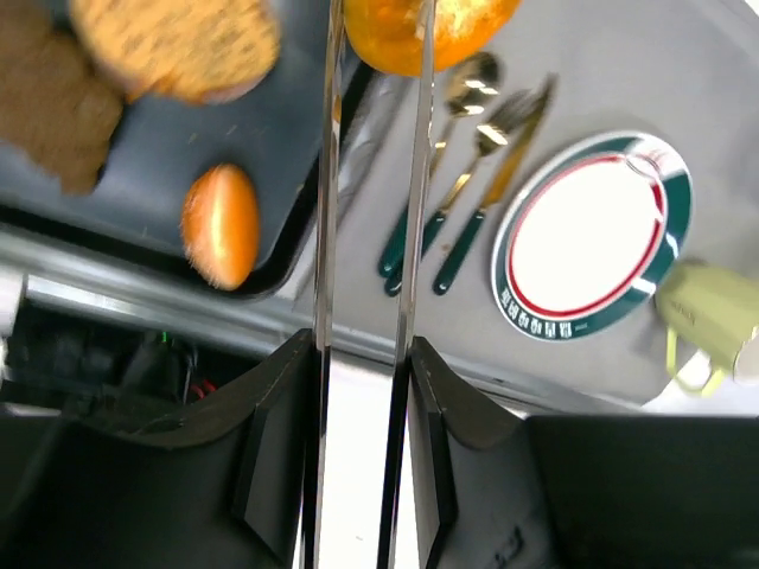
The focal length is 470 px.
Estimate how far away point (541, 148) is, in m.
0.38
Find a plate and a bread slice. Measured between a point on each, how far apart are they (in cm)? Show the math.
Plate: at (591, 234), depth ≈ 42.6 cm
Bread slice: at (187, 50), depth ≈ 27.0 cm
Offset in the image plane ≈ 31.9 cm
Depth offset = 42.6 − 27.0 = 15.6 cm
Distance = √(offset in the image plane² + depth offset²) = √(31.9² + 15.6²) = 35.5 cm
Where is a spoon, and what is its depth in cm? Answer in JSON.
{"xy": [476, 77], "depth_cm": 32.6}
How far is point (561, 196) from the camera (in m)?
0.40
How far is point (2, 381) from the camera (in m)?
0.36
